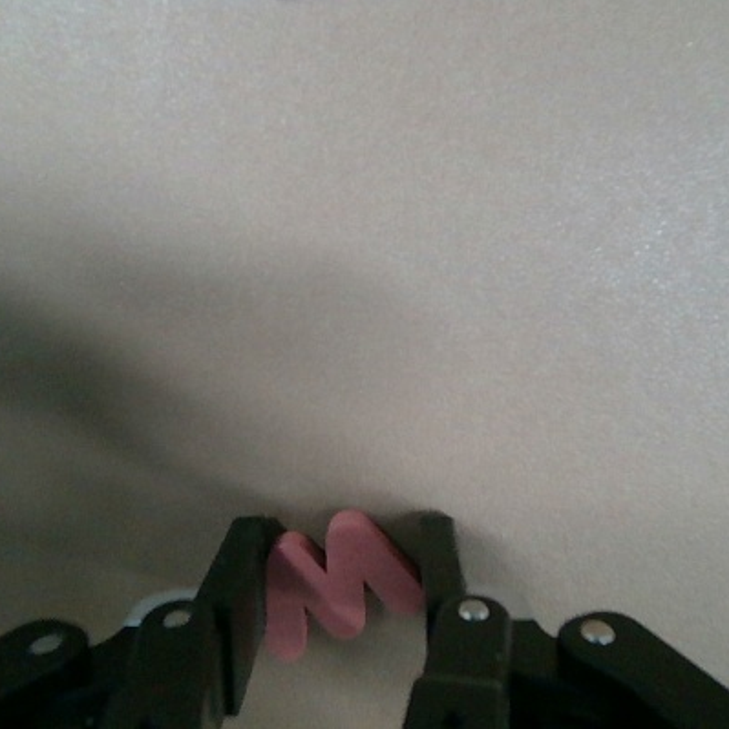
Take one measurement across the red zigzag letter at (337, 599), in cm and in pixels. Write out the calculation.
Actual size ~ 2.1 cm
Opposite edges: (317, 545), (352, 639)
Size in pixels = sqrt((352 - 317)**2 + (639 - 545)**2) = 100 px
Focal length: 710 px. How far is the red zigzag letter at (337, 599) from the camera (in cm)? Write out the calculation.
Distance = focal length * actual size / size in pixels = 710 * 2.1 / 100 = 14.9 cm
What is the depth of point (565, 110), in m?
0.155
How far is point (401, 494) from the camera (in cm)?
15.8
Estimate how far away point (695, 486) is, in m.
0.155
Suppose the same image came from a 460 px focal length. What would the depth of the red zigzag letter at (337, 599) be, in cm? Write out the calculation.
Distance = focal length * actual size / size in pixels = 460 * 2.1 / 100 = 9.7 cm
